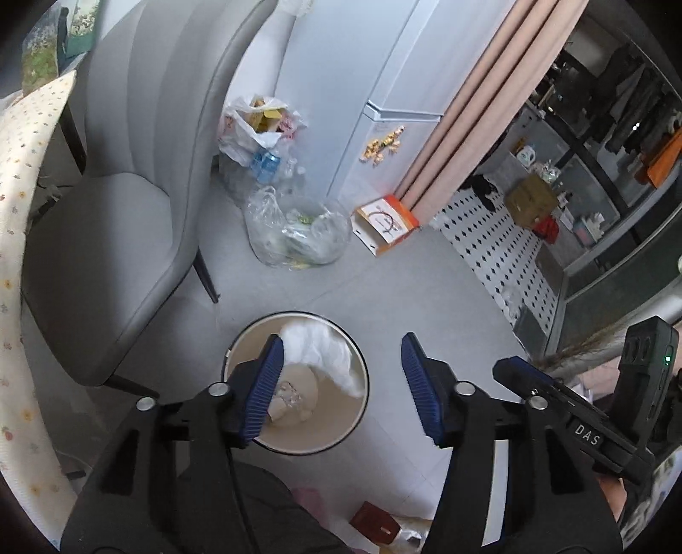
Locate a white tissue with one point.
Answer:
[322,347]

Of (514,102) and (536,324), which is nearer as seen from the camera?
(514,102)

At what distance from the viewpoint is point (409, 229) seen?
115.0cm

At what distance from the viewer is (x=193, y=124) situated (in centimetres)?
24.2

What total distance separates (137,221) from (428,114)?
96.4 cm

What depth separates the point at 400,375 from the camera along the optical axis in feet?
2.929

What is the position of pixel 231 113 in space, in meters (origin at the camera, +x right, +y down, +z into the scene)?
(-0.408, -0.593, 0.785)

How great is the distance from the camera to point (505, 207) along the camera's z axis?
1986 mm

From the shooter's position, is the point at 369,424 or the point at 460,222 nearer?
the point at 369,424

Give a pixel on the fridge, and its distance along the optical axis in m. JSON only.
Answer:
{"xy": [384, 85], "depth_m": 0.581}

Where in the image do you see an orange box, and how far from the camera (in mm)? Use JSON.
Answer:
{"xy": [386, 221], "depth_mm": 1111}

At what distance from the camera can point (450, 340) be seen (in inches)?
41.00

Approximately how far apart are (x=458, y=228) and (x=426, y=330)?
2.571ft

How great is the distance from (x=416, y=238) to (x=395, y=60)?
2.972 ft

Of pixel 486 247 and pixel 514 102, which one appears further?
pixel 486 247

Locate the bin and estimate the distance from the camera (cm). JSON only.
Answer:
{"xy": [362, 409], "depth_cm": 38.8}

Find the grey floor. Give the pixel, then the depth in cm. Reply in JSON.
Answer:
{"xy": [405, 298], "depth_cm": 107.6}

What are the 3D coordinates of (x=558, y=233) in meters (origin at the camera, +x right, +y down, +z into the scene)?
(2.211, -0.400, 1.965)

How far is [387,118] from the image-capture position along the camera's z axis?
2.262 ft

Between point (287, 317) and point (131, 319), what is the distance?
0.270 metres

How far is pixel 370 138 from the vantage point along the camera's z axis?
0.733 meters

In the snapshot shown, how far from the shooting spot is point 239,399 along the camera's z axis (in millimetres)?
75
